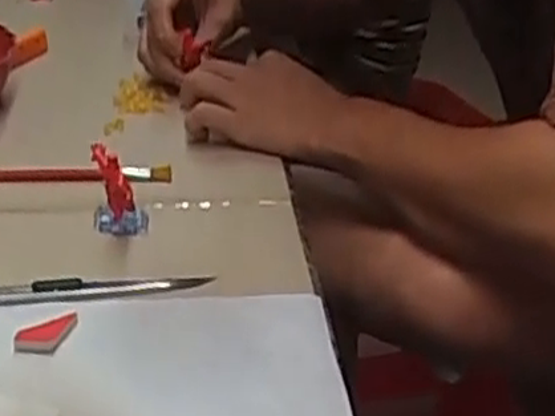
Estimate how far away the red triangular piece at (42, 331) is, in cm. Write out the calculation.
Opposite edges: (13, 343), (78, 321)
Actual span ≈ 3.6 cm
Span in the image = sqrt((78 - 13)^2 + (343 - 321)^2) = 69 px
Focal length ≈ 930 px
Distance = focal length * actual span / span in the image = 930 * 3.6 / 69 = 48.5 cm
